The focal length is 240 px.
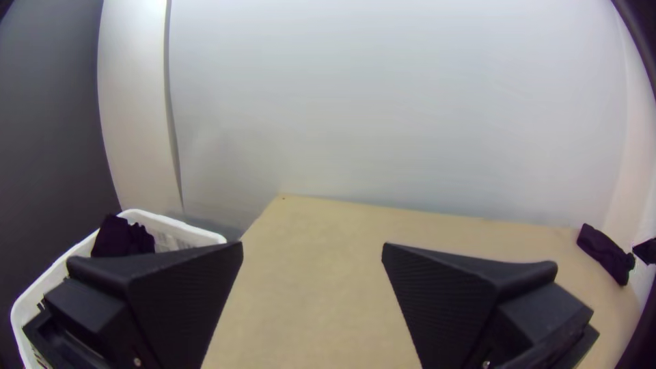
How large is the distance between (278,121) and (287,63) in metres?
0.15

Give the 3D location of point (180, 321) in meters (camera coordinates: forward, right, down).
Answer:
(0.055, -0.040, 0.040)

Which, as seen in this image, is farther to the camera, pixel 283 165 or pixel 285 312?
pixel 283 165

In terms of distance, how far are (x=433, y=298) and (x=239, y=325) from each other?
30.0 cm

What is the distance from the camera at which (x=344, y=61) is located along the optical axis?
491 mm

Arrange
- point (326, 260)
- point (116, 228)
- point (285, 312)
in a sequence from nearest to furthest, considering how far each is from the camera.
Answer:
point (285, 312), point (326, 260), point (116, 228)

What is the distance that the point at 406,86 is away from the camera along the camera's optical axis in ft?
1.59

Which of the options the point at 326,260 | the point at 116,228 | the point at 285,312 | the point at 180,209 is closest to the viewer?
the point at 285,312

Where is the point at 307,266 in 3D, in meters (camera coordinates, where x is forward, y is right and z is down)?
(0.400, -0.006, 0.136)

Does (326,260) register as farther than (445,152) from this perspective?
No

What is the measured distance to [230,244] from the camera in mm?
93

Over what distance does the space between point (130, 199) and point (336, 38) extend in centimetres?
109.9

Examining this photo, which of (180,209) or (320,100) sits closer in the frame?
(320,100)

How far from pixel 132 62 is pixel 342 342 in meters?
1.05

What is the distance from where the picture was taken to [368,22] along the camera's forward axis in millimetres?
438

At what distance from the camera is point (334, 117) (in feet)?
1.81

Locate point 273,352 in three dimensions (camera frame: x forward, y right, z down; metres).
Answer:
(0.244, -0.048, 0.208)

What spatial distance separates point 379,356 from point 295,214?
37.8 cm

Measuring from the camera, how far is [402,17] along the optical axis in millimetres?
413

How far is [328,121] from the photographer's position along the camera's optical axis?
56.0cm

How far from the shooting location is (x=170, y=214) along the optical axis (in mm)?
838

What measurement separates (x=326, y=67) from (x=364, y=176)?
28.7 centimetres

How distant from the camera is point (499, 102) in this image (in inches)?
17.05
